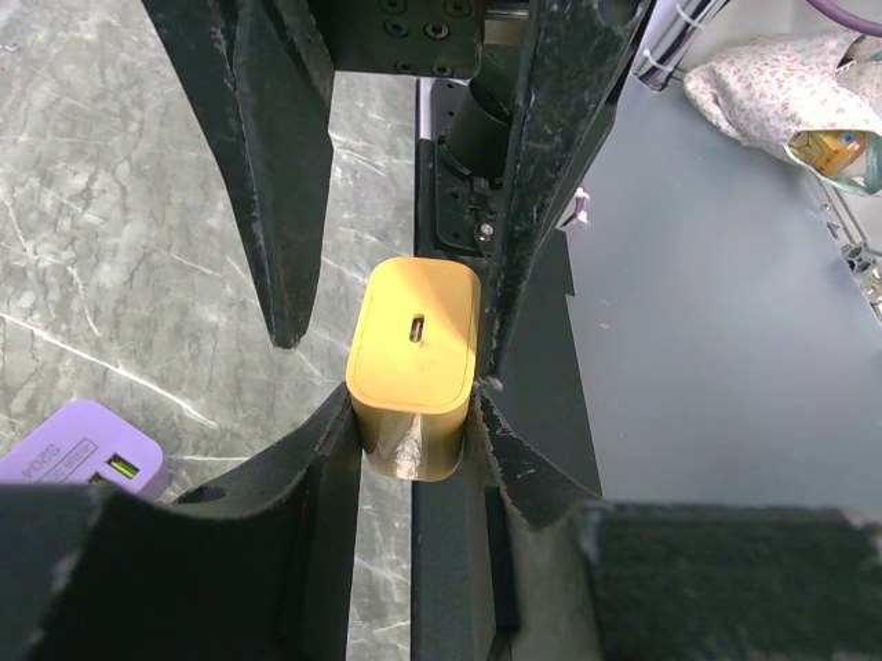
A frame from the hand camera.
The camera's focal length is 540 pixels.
### Please, the length of the yellow charger plug at (x=411, y=357) (inches)? Just the number.
2.1

### Give your best guess for how wide the yellow charger plug at (x=411, y=357) is. I need it in inches. Just the number.
1.1

### Of the two, the yellow charger plug at (x=411, y=357) and the purple power strip at (x=84, y=446), which one is farther back?
purple power strip

